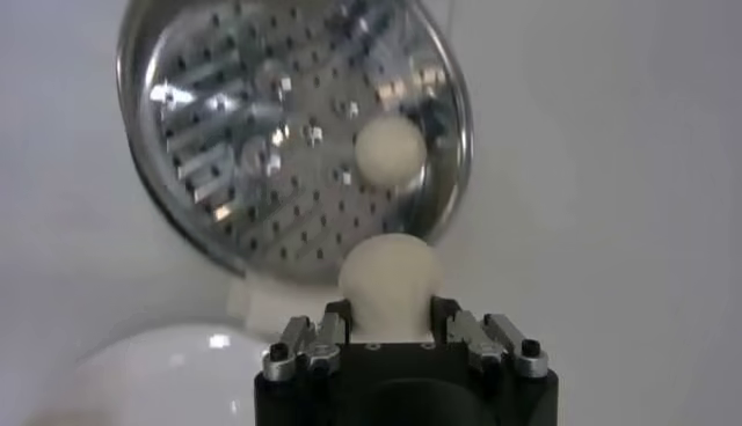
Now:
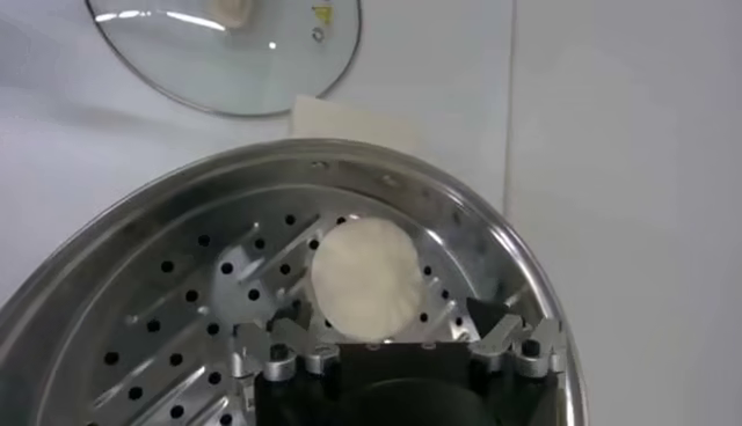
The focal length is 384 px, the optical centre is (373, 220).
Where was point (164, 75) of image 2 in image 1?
out of view
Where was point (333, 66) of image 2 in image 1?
out of view
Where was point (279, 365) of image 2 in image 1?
on the gripper
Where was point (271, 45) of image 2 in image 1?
out of view
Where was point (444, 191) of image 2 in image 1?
out of view
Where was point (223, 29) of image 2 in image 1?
out of view
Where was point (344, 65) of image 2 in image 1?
out of view
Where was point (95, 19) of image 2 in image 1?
out of view
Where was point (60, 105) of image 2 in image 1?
out of view
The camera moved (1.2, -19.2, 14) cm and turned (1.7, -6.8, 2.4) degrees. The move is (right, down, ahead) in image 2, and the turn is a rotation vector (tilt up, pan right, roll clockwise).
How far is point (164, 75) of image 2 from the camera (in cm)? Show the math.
In image 1: out of view, so can't triangulate
Estimated depth ≈ 37.8 cm
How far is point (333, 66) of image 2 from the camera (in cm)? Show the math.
In image 1: out of view, so can't triangulate
Estimated depth ≈ 44.2 cm
